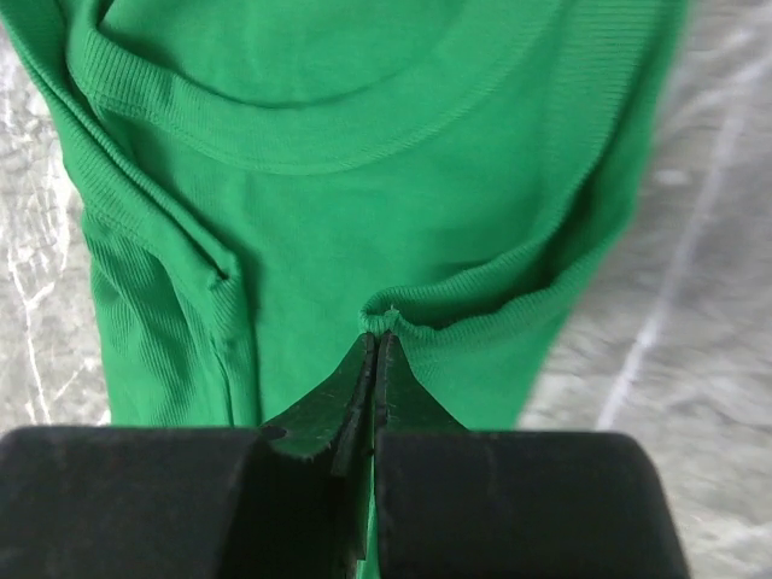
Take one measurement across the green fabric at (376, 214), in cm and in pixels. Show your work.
True span ≈ 20.9 cm
Edges: (85, 214), (631, 214)
Span in the image = 631 - 85 = 546 px
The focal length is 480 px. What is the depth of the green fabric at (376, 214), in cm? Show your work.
Distance from the camera = focal length × true span / span in the image = 480 × 20.9 / 546 = 18.4 cm
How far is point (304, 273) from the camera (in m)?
0.194
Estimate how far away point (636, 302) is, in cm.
16.5
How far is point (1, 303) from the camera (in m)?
0.260
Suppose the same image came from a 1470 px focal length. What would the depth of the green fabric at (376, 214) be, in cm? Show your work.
Distance from the camera = focal length × true span / span in the image = 1470 × 20.9 / 546 = 56.3 cm
